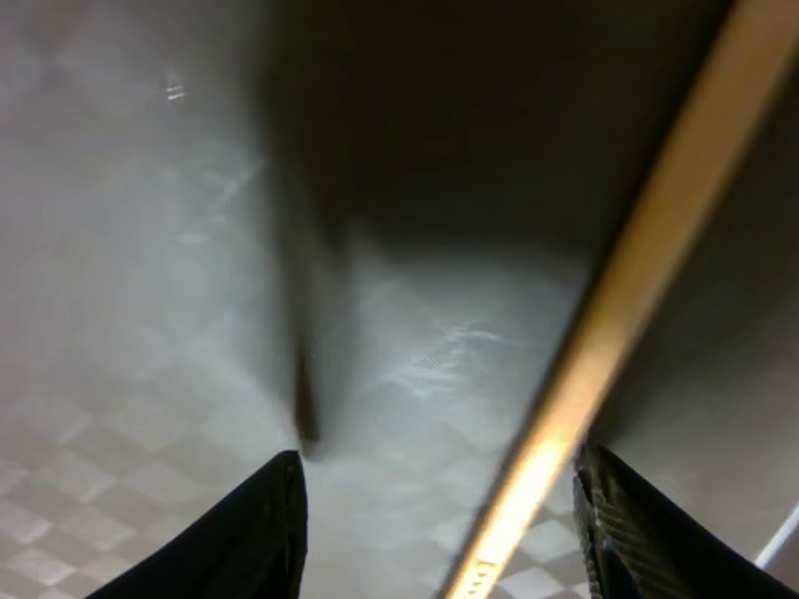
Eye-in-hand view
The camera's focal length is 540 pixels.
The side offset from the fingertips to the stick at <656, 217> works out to 3 centimeters to the right.
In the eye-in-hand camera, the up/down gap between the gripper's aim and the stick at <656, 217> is 5 centimeters up.
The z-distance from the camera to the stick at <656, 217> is 7 centimeters.
